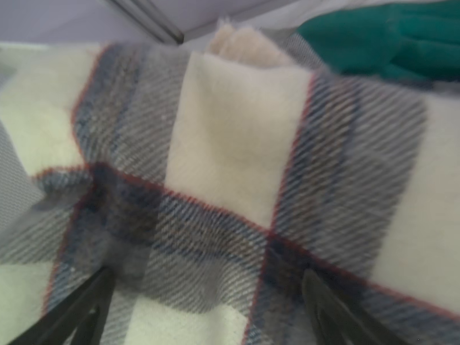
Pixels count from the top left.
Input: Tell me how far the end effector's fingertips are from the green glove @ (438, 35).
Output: Around 26.6cm.
